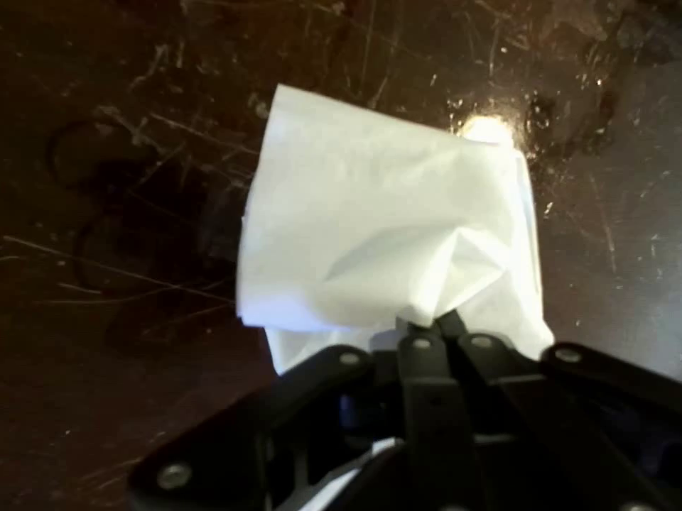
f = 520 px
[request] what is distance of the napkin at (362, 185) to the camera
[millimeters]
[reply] It's roughly 147mm from the lens.
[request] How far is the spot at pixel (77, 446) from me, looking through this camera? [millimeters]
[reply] 201mm.
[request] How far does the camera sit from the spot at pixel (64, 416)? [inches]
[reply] Looks like 7.8in.
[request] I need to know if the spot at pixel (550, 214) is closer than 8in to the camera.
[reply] no
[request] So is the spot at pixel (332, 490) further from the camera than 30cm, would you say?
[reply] no
